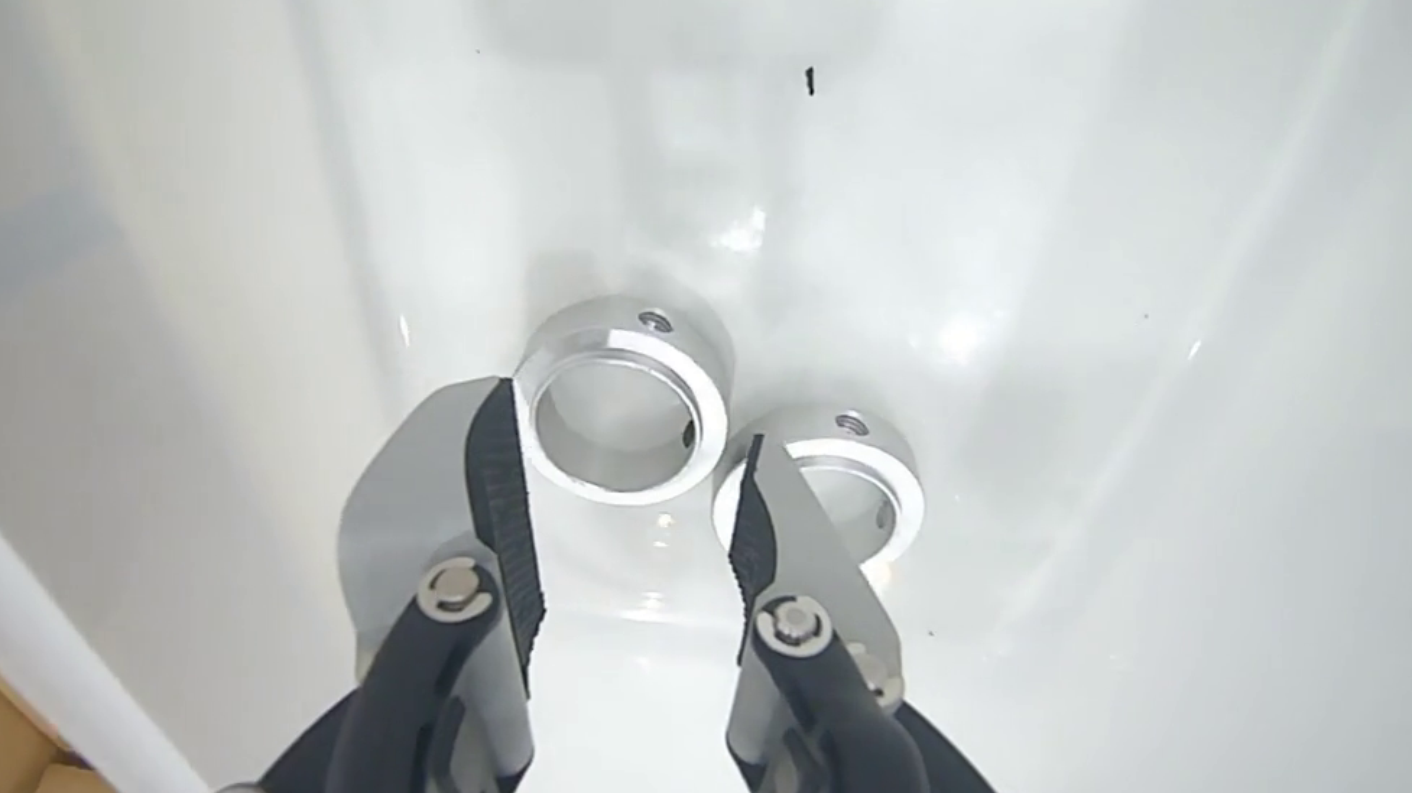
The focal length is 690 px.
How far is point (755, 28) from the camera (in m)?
0.113
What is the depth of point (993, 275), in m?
0.136
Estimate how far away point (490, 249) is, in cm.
14.3
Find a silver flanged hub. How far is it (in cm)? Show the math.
Pixel: (625, 390)
Edges: (622, 298), (622, 503)
Span in pixels = 503 - 298 = 205 px
Actual span ~ 4.6 cm
Distance = focal length * actual span / span in pixels = 690 * 4.6 / 205 = 15.5 cm
